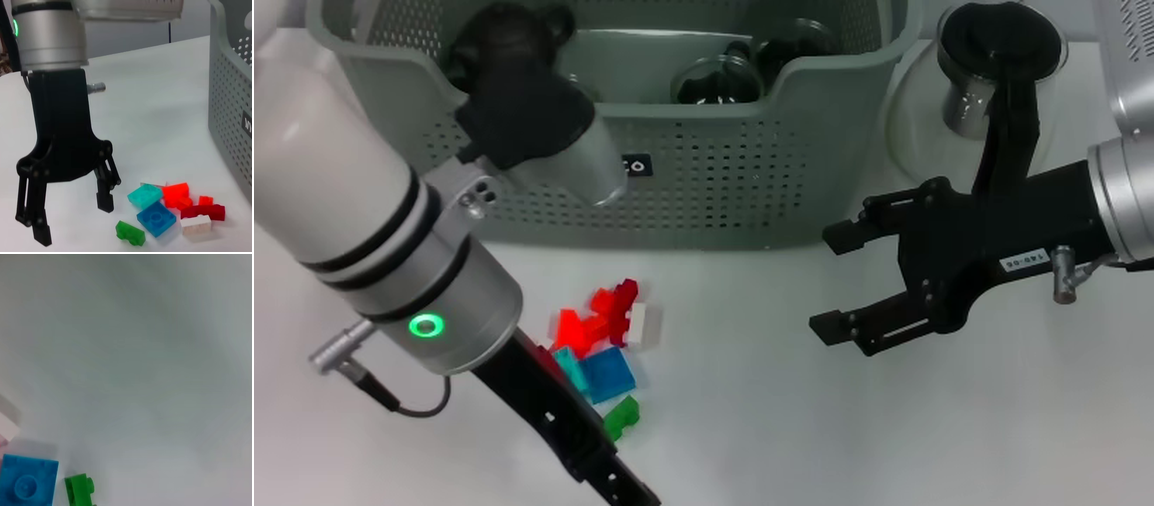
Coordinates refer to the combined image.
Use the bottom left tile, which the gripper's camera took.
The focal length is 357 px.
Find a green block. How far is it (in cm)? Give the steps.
Pixel: (77, 490)
Endpoints: (66, 489), (94, 489)
Apparent span = 94 − 66 = 28 px
Real span ≈ 1.7 cm
Distance = focal length × real span ÷ apparent span = 357 × 1.7 ÷ 28 = 21.7 cm
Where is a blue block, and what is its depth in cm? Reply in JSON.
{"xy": [27, 485], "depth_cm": 20.3}
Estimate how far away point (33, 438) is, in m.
0.22
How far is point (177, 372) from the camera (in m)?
0.27
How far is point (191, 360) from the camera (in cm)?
27.6
